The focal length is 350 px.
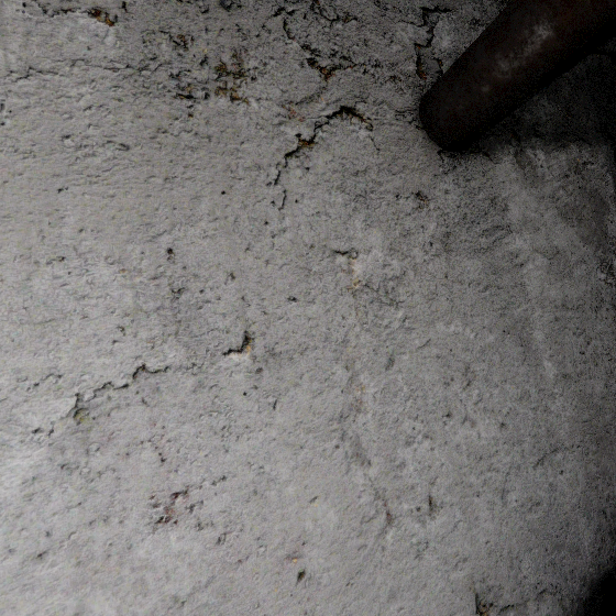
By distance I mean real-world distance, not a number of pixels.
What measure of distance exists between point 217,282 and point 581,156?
415cm

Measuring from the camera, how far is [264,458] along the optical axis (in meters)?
2.07

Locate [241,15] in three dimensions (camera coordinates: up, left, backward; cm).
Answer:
(206, 48, -255)

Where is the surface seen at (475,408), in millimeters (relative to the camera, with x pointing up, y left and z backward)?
(-788, -1303, -2747)

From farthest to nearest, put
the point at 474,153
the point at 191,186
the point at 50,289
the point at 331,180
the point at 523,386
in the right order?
the point at 474,153, the point at 523,386, the point at 331,180, the point at 191,186, the point at 50,289

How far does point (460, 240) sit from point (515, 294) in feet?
2.36

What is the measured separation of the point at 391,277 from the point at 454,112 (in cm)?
139

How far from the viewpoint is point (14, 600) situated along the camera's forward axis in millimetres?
1539

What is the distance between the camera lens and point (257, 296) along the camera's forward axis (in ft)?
7.33

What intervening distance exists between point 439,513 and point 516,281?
6.71 feet

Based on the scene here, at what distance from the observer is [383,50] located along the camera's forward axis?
3.03m

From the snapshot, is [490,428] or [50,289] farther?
[490,428]

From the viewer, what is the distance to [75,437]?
5.70 ft

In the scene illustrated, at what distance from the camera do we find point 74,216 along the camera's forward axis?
1.92 metres

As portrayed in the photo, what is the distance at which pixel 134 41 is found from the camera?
2.22 meters

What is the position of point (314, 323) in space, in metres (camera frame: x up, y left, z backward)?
(-0.11, -0.04, -2.35)

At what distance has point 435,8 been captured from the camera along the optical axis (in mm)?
3374

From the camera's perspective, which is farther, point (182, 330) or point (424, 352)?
point (424, 352)

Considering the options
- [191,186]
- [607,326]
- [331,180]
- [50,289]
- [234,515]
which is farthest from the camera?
[607,326]

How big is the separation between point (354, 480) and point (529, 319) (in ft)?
6.99

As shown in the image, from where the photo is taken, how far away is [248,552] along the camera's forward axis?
1946 millimetres

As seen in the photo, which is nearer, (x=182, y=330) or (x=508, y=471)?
(x=182, y=330)

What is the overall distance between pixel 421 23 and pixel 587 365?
11.4 ft
